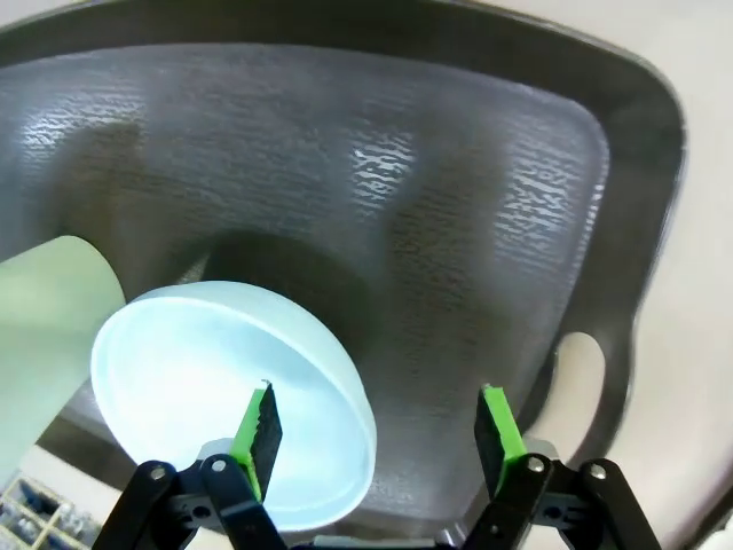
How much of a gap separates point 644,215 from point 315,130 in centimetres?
12.0

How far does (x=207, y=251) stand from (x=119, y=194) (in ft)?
0.17

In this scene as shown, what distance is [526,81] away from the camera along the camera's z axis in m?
0.12

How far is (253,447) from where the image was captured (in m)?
0.11

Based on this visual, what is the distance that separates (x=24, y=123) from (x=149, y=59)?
94 mm

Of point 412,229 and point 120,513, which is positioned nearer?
point 120,513

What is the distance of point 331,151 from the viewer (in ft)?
0.47

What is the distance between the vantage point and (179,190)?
157 mm

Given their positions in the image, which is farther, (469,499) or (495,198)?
(469,499)

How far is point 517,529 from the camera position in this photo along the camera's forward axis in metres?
0.07

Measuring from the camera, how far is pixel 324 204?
15.1 centimetres

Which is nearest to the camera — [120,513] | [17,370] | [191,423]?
[120,513]

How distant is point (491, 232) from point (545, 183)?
27 mm

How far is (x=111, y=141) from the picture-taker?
5.98 inches

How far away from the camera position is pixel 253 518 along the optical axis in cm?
7.7

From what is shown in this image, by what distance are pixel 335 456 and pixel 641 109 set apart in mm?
167

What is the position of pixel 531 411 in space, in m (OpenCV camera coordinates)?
(0.076, 0.059, 0.175)

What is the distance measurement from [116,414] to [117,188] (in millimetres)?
99

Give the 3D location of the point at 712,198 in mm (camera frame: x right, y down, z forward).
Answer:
(146, -36, 129)

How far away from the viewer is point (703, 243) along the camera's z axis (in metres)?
0.14

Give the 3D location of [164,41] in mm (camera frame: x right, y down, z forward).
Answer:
(-80, -95, 130)

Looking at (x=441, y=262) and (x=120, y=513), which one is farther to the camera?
(x=441, y=262)

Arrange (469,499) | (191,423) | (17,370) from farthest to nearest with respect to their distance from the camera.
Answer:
(469,499)
(191,423)
(17,370)
